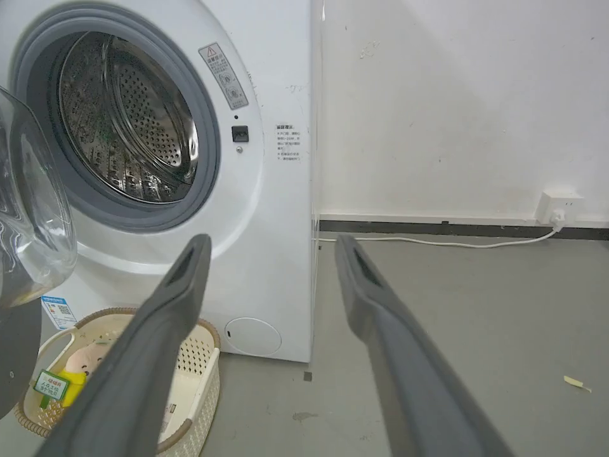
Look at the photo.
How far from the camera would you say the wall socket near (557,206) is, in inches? 37.1 in
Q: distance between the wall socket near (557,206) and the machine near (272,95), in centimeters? 94.7 cm
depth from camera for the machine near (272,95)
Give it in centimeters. 36.6 cm
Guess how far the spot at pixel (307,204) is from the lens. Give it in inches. 17.2 in
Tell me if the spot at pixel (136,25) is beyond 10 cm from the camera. Yes
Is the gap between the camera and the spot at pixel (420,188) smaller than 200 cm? Yes
